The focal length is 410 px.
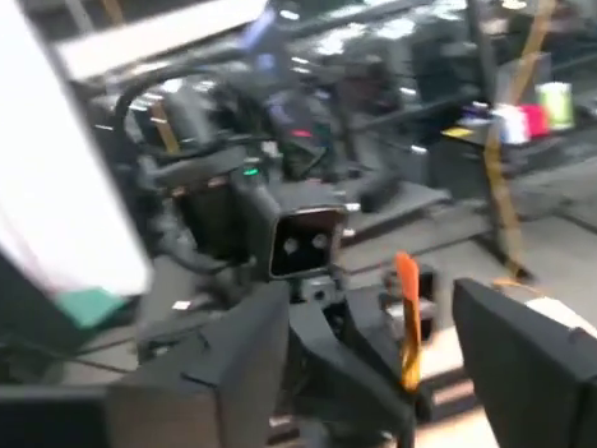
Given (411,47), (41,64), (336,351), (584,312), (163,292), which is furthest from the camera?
(411,47)

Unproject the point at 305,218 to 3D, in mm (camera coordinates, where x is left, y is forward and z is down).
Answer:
(-4, 231, -3)

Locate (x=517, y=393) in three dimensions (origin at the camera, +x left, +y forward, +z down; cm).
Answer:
(-4.0, 7.2, 3.1)

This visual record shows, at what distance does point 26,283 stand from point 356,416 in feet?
10.843

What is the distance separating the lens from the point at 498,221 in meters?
2.455

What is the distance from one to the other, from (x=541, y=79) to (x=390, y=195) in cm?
171.9

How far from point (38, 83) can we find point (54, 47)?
292 mm

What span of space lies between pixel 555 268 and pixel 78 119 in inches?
139.99

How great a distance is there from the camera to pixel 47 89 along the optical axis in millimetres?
3272

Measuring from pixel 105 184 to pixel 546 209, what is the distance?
3.493 metres

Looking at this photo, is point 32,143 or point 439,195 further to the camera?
point 32,143

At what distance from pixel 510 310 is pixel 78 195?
384.2 centimetres

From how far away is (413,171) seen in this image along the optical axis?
3.679 metres

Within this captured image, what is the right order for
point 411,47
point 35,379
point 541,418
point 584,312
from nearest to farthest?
point 541,418 → point 35,379 → point 584,312 → point 411,47

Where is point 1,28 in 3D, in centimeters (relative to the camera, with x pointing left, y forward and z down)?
(208.4, 310.5, -137.8)

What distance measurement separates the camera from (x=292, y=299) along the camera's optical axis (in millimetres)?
232

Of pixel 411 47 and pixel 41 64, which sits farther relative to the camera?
pixel 411 47

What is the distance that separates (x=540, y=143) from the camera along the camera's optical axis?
1926mm

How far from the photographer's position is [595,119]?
1.928 m

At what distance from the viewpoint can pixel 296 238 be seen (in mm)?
235

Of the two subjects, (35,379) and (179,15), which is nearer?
(35,379)

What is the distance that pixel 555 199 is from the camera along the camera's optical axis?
3048 millimetres

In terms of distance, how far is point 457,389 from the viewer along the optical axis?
573 millimetres
